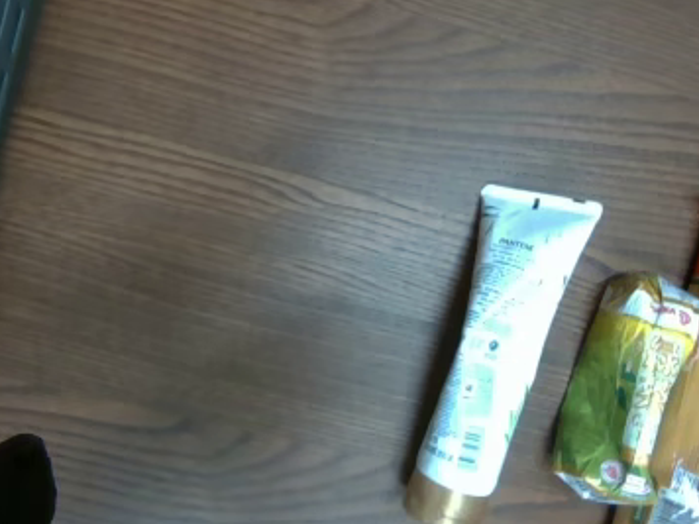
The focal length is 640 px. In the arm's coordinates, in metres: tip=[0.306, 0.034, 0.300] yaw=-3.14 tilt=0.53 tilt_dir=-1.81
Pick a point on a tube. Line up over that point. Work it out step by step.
Tube: at (535, 224)
Where the gripper would land: (306, 329)
Error right in the image ~ 0.135 m
Error up in the image ~ 0.066 m
Image right, in the arm's axes = (cos(yaw), sin(yaw)) = (cos(-3.14), sin(-3.14)) = (-1.000, -0.002)
Image up, in the arm's axes = (-sin(yaw), cos(yaw)) = (0.002, -1.000)
Move = error right * image right + error up * image up = 0.135 * (-1.000, -0.002) + 0.066 * (0.002, -1.000) = (-0.135, -0.066) m
Target = tip + move = (0.306, 0.034) + (-0.135, -0.066) = (0.171, -0.032) m
Length of the move = sqrt((-0.135)**2 + (-0.066)**2) = 0.150 m
Already lined up (within 0.02 m)? 0.150 >= 0.02, so no
